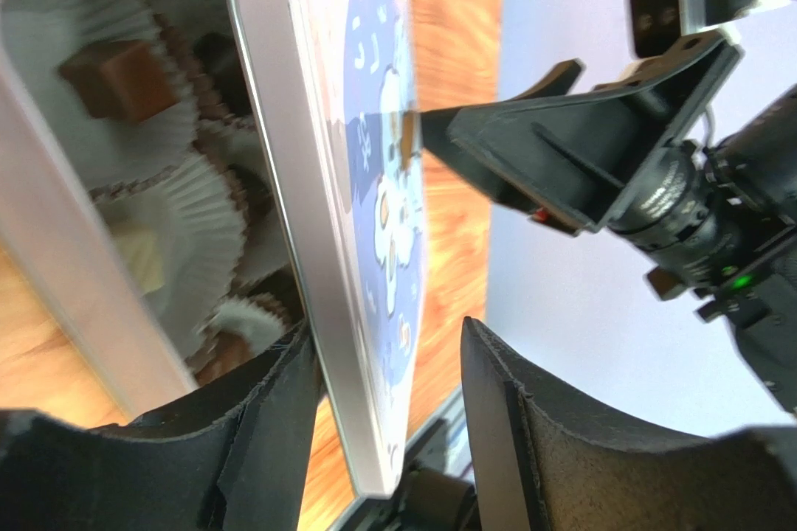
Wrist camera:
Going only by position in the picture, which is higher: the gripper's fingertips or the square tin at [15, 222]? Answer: the square tin at [15, 222]
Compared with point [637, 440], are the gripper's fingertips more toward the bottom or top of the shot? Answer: top
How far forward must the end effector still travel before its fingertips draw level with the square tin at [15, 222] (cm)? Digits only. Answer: 2.6
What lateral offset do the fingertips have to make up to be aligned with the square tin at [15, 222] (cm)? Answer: 12.0 left
